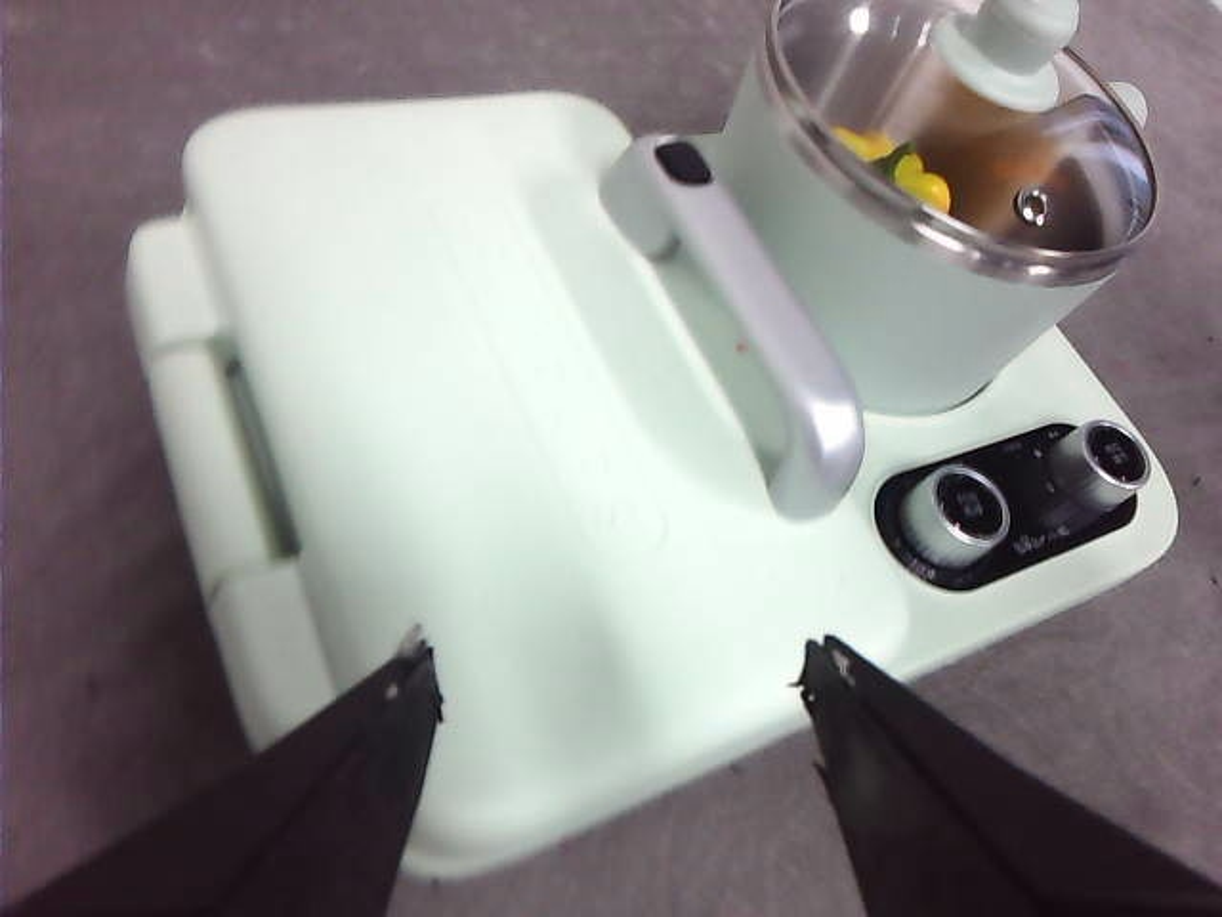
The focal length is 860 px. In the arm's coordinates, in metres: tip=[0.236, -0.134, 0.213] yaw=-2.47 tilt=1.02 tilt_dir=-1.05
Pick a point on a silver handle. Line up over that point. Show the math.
Silver handle: at (766, 323)
Where the gripper would land: (520, 849)
Gap right in the image ≈ 0.056 m
Gap up in the image ≈ 0.138 m
Image right, in the arm's axes = (cos(yaw), sin(yaw)) = (cos(-2.47), sin(-2.47)) = (-0.783, -0.622)
Image up, in the arm's axes = (-sin(yaw), cos(yaw)) = (0.622, -0.783)
Move = gap right · image right + gap up · image up = 0.056 · (-0.783, -0.622) + 0.138 · (0.622, -0.783) = (0.042, -0.143) m
Target = tip + move = (0.236, -0.134) + (0.042, -0.143) = (0.278, -0.277) m
Distance to move = √(0.042² + (-0.143)²) = 0.149 m
Lined up already (within 0.02 m)? 0.149 ≥ 0.02, so no
